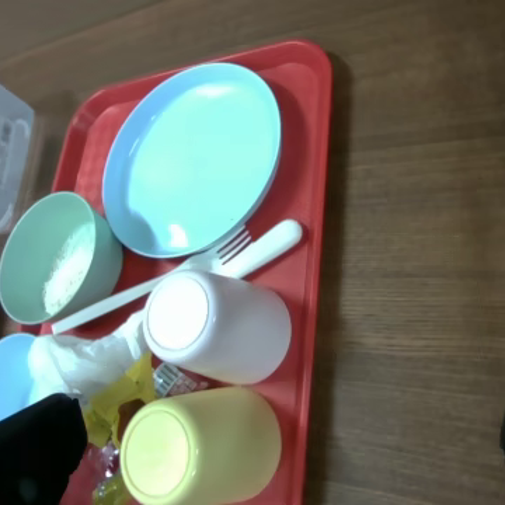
(1) Which way should I jog the tool to line it up with the yellow cup seen at [202, 439], left or right?
Solution: Left.
(2) What about the red tray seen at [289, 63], within 53 cm of the jaw tips?
Solution: Yes.
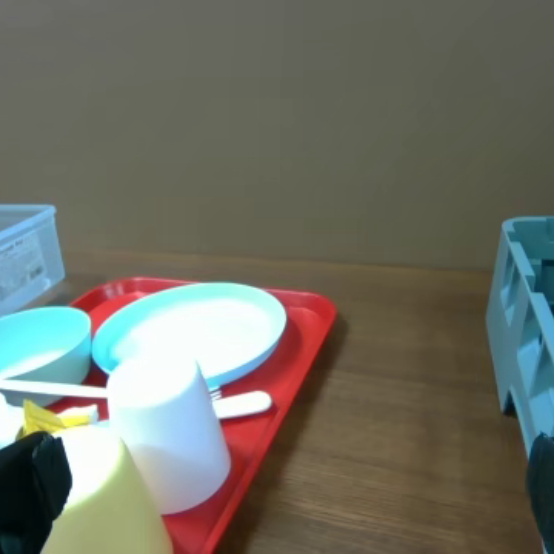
(3) Which way should I jog the tool to line it up with the red tray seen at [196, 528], left or right?
Solution: Left.
(4) What about the white cup seen at [160, 413], within 9.4 cm of the jaw tips?
Solution: No.
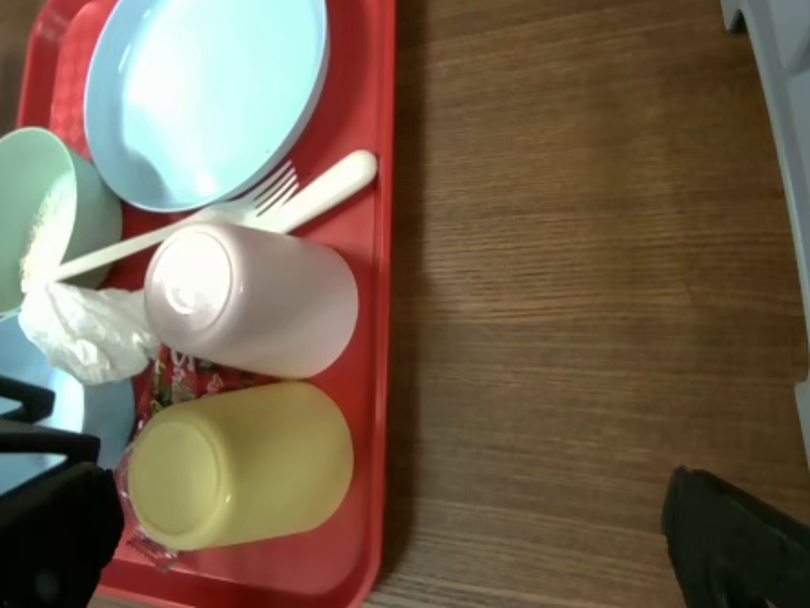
(5) Which way should I jog the tool to line it up with the plate seen at [208, 62], left or right?
Solution: Left.
(6) What about the yellow cup seen at [241, 459], within 7.4 cm of the jaw tips?
Solution: No.
